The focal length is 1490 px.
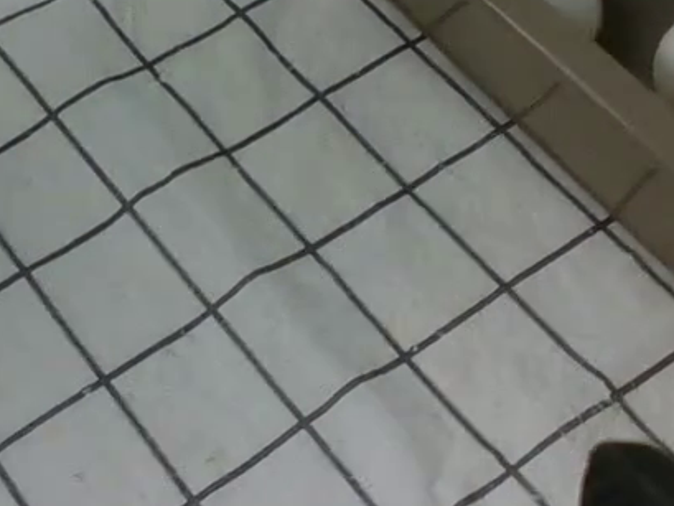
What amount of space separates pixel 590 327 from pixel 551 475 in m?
0.060

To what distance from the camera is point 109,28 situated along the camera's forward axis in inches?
22.53

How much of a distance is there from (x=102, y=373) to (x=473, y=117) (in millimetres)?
177

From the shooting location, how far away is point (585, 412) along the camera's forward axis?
1.621 ft

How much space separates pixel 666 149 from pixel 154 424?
0.578 feet

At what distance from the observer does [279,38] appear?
578mm

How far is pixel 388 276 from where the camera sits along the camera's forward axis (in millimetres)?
516

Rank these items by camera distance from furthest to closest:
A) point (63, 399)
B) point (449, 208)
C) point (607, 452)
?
point (449, 208) → point (63, 399) → point (607, 452)

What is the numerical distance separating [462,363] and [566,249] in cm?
6.4

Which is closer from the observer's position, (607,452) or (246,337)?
(607,452)

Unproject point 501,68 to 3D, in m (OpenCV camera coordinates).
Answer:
(0.059, -0.067, 0.545)

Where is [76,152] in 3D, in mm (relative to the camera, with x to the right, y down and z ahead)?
(-94, -36, 533)

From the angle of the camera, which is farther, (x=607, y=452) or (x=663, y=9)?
(x=663, y=9)

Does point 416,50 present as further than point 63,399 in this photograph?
Yes

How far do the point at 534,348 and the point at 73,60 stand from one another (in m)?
0.203

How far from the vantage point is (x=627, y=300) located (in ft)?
1.713

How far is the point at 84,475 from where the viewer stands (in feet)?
1.497

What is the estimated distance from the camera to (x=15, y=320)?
486mm

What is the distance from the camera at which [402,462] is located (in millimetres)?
474

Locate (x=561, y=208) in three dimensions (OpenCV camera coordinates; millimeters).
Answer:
(80, -16, 543)

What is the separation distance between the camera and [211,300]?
501mm

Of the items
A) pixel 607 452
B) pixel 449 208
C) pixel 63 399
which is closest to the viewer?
pixel 607 452

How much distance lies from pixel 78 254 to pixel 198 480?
94 millimetres
